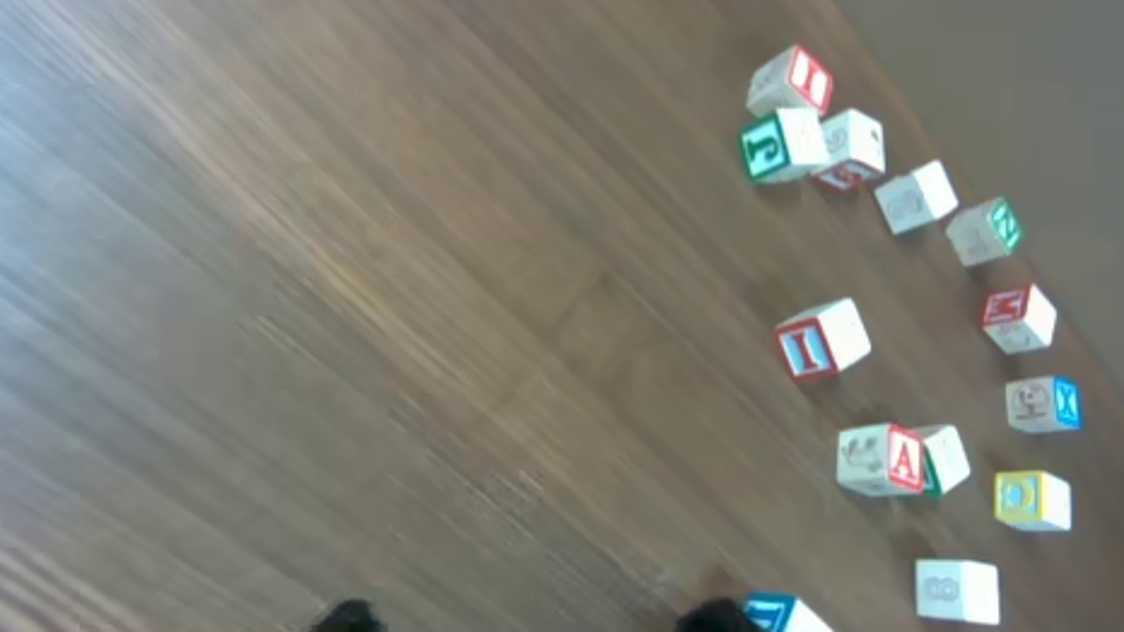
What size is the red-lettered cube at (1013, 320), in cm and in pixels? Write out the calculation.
True size ≈ 4.7 cm
Endpoints: (982, 327), (1056, 312)
Size in the image = √((1056 - 982)² + (327 - 312)²) = 76 px
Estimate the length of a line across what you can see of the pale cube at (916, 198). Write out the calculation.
True size ≈ 4.1 cm
Endpoints: (885, 213), (951, 183)
Size in the image = √((951 - 885)² + (213 - 183)²) = 72 px
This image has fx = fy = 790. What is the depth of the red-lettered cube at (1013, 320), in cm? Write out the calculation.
Distance from the camera = focal length · true size / size in the image = 790 · 4.7 / 76 = 48.9 cm
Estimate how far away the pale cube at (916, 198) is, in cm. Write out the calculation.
Distance from the camera = focal length · true size / size in the image = 790 · 4.1 / 72 = 45.0 cm
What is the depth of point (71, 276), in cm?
24.1
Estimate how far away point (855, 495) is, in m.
0.409
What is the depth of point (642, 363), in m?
0.352
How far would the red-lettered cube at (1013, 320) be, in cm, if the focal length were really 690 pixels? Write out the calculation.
Distance from the camera = focal length · true size / size in the image = 690 · 4.7 / 76 = 42.7 cm
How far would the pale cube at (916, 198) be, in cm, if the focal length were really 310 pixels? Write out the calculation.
Distance from the camera = focal length · true size / size in the image = 310 · 4.1 / 72 = 17.7 cm
